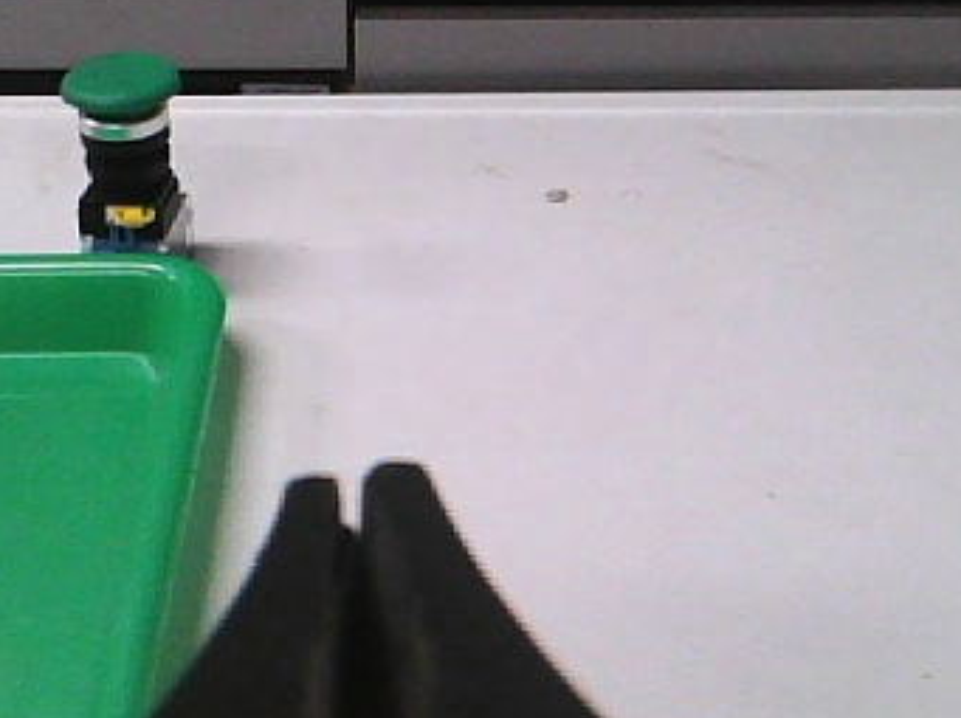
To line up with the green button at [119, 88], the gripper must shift left.
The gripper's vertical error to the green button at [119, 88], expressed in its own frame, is 5.0 cm down.
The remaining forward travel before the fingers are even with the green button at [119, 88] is 32.2 cm.
